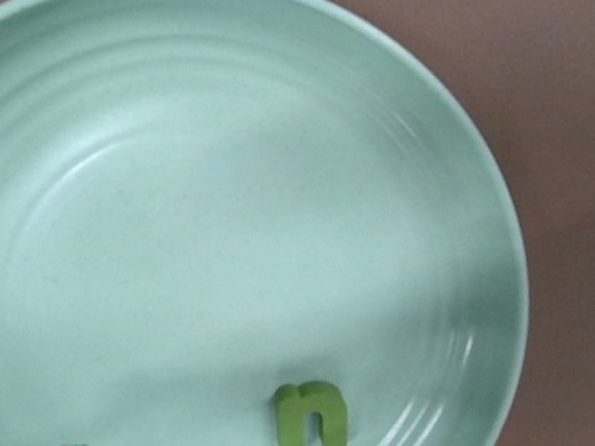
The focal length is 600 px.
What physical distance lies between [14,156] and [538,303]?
0.567ft

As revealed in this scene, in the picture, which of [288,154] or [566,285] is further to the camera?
[566,285]

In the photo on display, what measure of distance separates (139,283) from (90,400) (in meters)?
0.04

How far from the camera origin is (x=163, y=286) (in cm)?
18.7

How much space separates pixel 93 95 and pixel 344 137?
0.07 metres

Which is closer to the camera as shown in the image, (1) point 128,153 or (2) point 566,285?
(1) point 128,153

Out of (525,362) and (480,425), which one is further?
(525,362)

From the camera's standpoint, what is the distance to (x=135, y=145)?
0.581 feet

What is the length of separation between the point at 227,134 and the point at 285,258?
0.138 feet

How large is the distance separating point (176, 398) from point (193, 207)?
63 mm

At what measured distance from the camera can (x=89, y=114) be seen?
174 mm

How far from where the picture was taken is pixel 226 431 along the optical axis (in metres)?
0.20

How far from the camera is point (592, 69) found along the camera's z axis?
19.2 centimetres

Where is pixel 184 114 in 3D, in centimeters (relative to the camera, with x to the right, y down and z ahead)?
(-3.3, -3.1, 17.6)

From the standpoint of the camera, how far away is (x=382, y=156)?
18.1 centimetres

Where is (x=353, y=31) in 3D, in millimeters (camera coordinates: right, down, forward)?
(15, -51, 161)

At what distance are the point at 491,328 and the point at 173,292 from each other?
10.0cm

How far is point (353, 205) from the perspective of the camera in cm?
18.7

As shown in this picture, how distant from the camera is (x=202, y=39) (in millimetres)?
168

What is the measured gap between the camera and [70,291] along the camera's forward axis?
0.602ft

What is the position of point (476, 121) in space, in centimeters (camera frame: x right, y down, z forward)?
(5.7, -3.2, 19.1)
